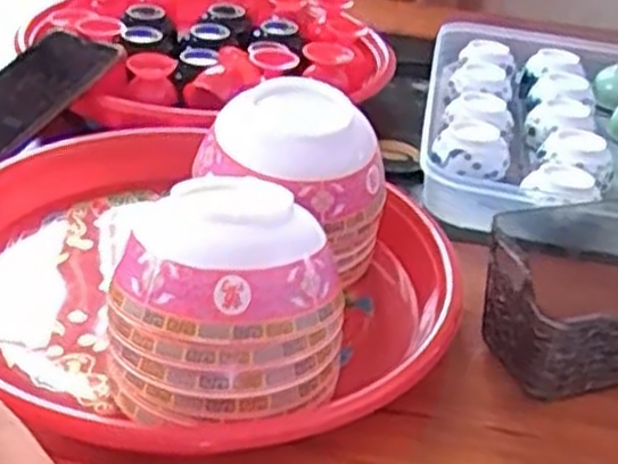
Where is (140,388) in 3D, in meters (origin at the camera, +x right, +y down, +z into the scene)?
(-0.077, 0.071, 0.410)

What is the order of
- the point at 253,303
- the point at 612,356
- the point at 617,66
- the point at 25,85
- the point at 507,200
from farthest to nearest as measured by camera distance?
the point at 617,66, the point at 25,85, the point at 507,200, the point at 612,356, the point at 253,303

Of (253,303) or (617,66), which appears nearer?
(253,303)

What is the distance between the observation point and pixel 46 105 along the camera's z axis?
64.5 cm

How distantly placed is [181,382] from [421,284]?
0.192 metres

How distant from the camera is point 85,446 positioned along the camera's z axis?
0.403 m

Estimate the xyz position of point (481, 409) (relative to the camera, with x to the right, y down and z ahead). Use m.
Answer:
(0.089, 0.091, 0.459)

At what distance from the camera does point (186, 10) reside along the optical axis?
864 millimetres

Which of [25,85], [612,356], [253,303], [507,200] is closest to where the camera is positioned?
[253,303]

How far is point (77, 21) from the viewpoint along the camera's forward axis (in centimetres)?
71.3

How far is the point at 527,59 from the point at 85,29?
426 mm

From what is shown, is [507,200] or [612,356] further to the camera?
[507,200]

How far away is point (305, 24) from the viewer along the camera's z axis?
84.6 centimetres

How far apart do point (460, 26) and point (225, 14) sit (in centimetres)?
24.0

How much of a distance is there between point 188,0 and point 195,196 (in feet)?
1.653

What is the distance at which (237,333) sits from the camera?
0.386 metres

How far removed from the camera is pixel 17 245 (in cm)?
55.2

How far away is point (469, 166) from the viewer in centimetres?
65.7

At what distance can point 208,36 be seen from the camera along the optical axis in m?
0.772

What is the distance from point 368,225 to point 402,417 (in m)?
0.116

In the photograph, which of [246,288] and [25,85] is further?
[25,85]

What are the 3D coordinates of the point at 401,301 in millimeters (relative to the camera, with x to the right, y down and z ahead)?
(59, 45, 572)

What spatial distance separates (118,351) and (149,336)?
0.024m
